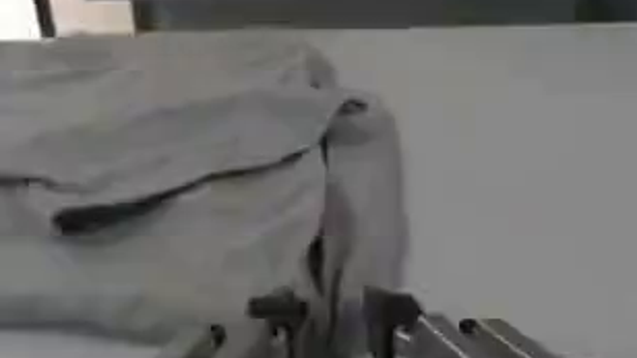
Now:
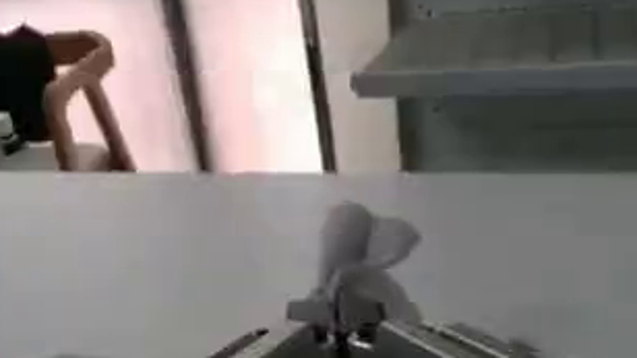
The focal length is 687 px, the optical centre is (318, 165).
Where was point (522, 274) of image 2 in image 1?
[183, 95]
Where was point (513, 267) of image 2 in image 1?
[176, 91]
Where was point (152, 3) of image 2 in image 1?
out of view
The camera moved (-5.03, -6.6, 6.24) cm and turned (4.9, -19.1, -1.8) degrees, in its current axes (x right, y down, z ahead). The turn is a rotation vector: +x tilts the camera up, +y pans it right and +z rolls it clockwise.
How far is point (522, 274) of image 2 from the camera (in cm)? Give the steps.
In image 1: (183, 95)
Lens distortion: small
Corrected for the turn = (183, 95) rotated by (-4.9, 19.1, 1.8) degrees = (416, 154)
Disparity in y = 154 − 274 = -120 px
Pixels from centre = 154 − 165 = -11 px
Depth = (focal length × move down − pixels from centre × move ahead) / disparity = (687 × (-6.6) − (-11) × 6.24) / (-120) = (-4534.2 − (-68.64)) / (-120) = -4465.56 / (-120) = 37.2 cm
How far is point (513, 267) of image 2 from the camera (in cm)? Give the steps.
In image 1: (176, 91)
Lens distortion: small
Corrected for the turn = (176, 91) rotated by (-4.9, 19.1, 1.8) degrees = (409, 150)
Disparity in y = 150 − 267 = -117 px
Pixels from centre = 150 − 165 = -15 px
Depth = (focal length × move down − pixels from centre × move ahead) / disparity = (687 × (-6.6) − (-15) × 6.24) / (-117) = (-4534.2 − (-93.6)) / (-117) = -4440.6 / (-117) = 38.0 cm
